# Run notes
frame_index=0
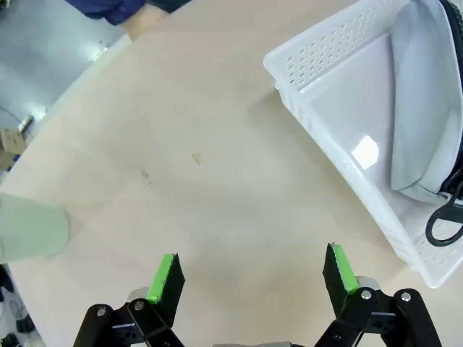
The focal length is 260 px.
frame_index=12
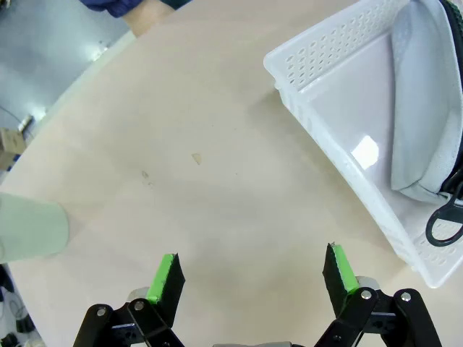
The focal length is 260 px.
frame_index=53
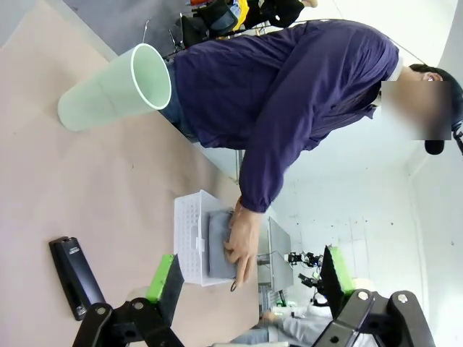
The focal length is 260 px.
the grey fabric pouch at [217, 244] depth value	0.700 meters.
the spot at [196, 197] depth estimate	0.577 meters.
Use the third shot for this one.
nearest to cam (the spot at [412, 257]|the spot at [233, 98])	The spot at [233, 98].
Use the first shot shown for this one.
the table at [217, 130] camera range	0.261 meters.
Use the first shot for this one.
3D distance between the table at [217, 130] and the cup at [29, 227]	0.232 meters.
